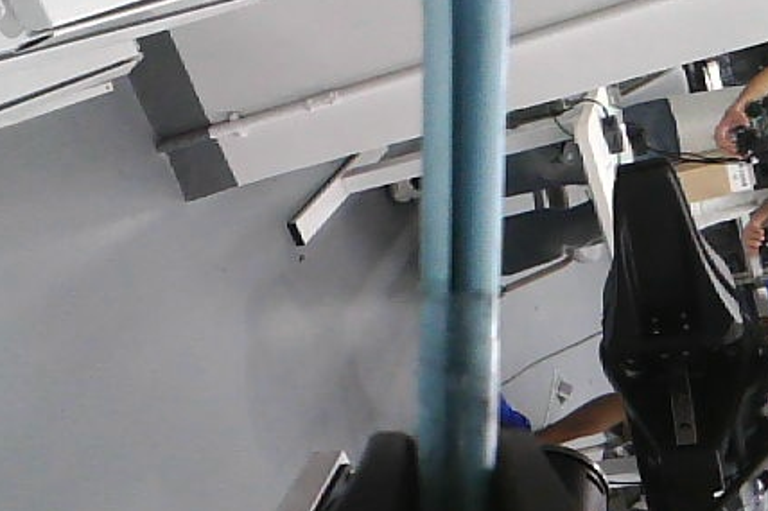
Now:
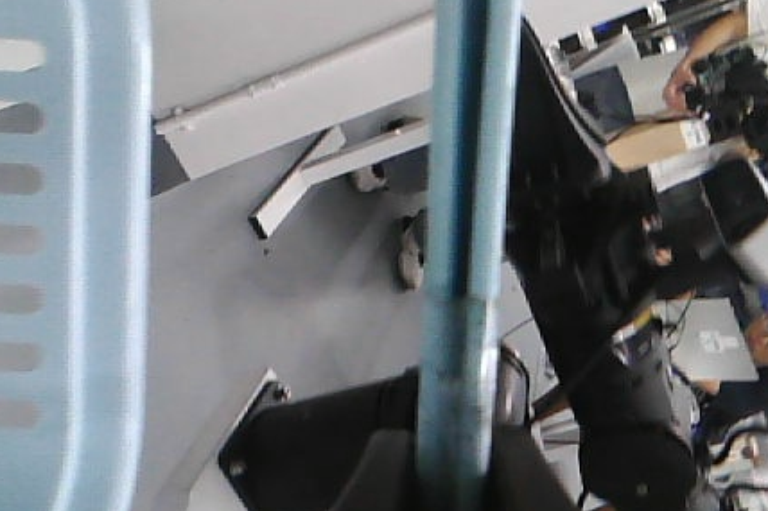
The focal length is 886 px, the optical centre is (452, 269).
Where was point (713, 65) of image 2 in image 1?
[767, 109]
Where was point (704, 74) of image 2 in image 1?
[757, 118]
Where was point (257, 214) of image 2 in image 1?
[296, 220]
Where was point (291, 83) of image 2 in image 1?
[349, 99]
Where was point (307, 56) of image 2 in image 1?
[368, 74]
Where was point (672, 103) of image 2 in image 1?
[722, 144]
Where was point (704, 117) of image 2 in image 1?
[752, 161]
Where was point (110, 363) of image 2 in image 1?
moved
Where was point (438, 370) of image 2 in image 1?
moved
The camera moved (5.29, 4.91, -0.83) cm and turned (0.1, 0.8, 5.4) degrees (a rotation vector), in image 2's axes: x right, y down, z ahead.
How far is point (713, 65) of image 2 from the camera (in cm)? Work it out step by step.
In image 1: (767, 109)
Lens distortion: small
Corrected for the turn = (767, 109) rotated by (-0.1, -0.8, -5.4) degrees = (737, 83)
Parallax in x = 737 - 713 = 24 px
Pixels from centre = 737 - 452 = 285 px
Depth = (focal length · move right - pixels from centre · move ahead) / parallax = (886 · 5.29 - 285 · (-0.83)) / 24 = (4686.94 - (-236.55)) / 24 = 4923.49 / 24 = 205.1 cm
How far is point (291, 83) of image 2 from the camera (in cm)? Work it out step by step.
In image 1: (349, 99)
Lens distortion: small
Corrected for the turn = (349, 99) rotated by (-0.1, -0.8, -5.4) degrees = (321, 111)
Parallax in x = 321 - 291 = 30 px
Pixels from centre = 321 - 452 = -131 px
Depth = (focal length · move right - pixels from centre · move ahead) / parallax = (886 · 5.29 - (-131) · (-0.83)) / 30 = (4686.94 - 108.73) / 30 = 4578.21 / 30 = 152.6 cm
